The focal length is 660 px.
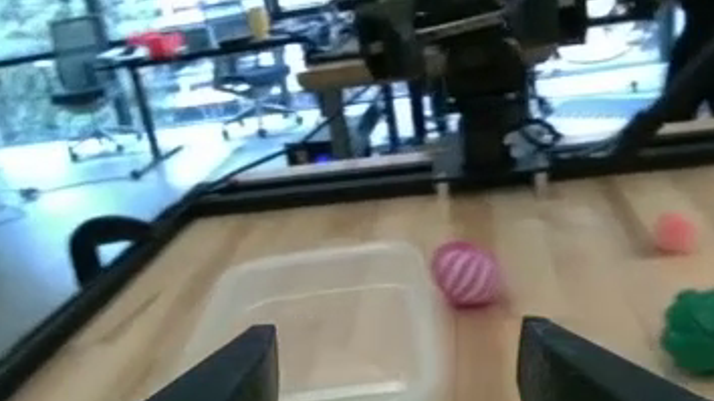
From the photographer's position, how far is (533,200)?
27.24 inches

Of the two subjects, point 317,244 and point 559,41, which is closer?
point 559,41

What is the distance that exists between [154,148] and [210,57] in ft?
2.75

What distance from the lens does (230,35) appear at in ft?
13.53

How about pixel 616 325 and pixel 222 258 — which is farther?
pixel 222 258

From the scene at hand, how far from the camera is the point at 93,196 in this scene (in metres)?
4.00

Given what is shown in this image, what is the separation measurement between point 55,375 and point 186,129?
4.08 meters

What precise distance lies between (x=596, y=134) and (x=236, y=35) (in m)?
3.62

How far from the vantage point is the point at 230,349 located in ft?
0.30

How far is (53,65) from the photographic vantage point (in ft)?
15.10

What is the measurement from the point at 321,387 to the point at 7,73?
503.1 cm

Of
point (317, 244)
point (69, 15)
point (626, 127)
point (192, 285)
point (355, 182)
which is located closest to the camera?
point (192, 285)

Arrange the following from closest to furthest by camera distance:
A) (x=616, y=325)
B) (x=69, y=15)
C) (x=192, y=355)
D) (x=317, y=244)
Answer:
(x=192, y=355) < (x=616, y=325) < (x=317, y=244) < (x=69, y=15)

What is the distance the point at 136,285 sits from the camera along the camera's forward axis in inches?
25.35

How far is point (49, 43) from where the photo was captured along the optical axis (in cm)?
453.9

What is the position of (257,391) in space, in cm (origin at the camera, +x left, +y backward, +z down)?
(1.3, -8.5, 2.6)

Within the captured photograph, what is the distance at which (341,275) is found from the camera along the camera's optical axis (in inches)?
16.31

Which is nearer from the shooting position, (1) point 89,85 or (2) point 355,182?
(2) point 355,182

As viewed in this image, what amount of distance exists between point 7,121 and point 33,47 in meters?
0.62

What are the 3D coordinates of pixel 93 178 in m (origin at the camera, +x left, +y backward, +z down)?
(1.745, -4.269, -0.146)

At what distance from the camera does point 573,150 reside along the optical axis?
2.463 ft

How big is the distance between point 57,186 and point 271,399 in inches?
183.41

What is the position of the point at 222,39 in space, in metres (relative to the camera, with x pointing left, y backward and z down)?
(0.843, -4.114, -1.004)
